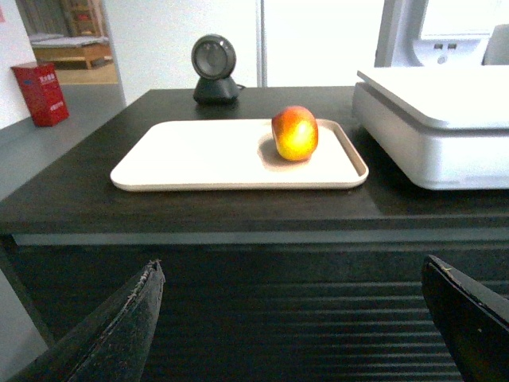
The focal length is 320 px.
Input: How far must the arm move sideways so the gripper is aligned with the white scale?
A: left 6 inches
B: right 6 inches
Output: B
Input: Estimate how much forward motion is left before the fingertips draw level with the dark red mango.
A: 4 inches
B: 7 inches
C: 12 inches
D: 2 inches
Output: C
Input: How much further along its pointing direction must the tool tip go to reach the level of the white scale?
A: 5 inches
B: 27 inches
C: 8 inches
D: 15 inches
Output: C
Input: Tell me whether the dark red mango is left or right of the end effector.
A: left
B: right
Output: B
